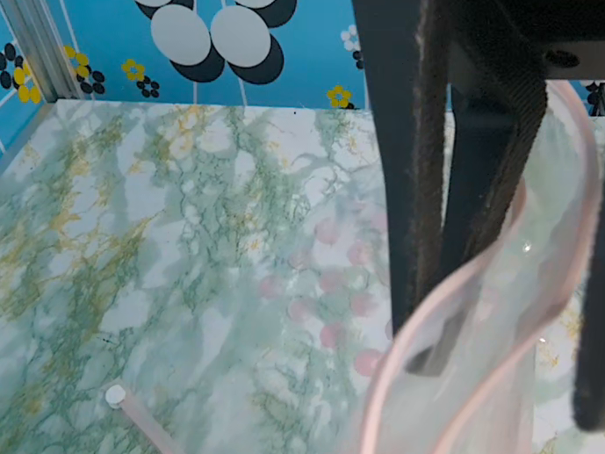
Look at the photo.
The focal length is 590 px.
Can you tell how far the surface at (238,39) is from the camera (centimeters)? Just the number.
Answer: 78.2
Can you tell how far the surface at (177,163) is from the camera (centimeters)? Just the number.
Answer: 69.9
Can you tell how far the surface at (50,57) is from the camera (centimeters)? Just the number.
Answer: 82.5
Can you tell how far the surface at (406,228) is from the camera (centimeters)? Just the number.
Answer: 11.0
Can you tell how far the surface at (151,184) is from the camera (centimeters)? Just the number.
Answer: 68.0
